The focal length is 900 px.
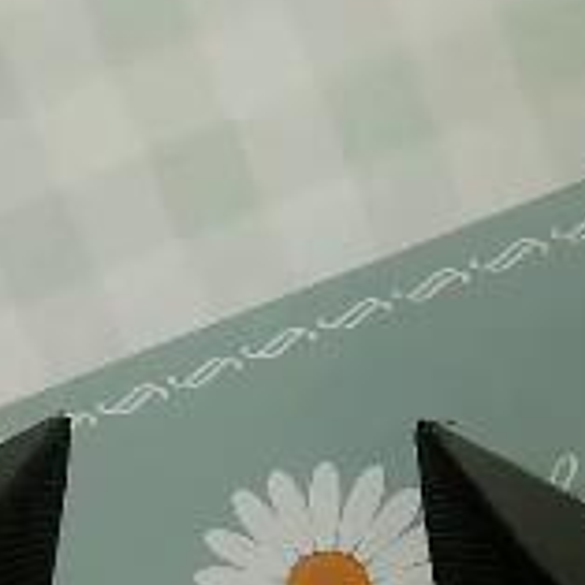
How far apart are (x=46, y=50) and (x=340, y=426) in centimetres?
20.1

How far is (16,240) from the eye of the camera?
0.38 m

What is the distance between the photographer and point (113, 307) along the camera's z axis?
38.1 centimetres

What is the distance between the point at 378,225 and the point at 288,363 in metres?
0.07

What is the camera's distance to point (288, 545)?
1.288 ft

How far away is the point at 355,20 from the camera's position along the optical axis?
36.6 centimetres

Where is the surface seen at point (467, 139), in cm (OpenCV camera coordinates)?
(7.2, -6.3, 37.2)

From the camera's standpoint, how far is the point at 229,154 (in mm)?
373

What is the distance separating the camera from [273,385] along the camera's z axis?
38.5 centimetres

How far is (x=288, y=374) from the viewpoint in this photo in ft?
1.26

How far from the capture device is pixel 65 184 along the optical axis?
0.38m

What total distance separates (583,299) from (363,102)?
123 millimetres

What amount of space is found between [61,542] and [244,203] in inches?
6.73

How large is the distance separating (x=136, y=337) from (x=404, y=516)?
0.460ft

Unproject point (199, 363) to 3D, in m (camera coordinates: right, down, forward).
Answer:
(-0.040, 0.031, 0.384)

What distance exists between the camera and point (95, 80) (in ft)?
1.21

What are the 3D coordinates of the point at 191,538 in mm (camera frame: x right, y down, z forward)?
(-45, 109, 393)

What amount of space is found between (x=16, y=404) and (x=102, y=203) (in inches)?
3.79
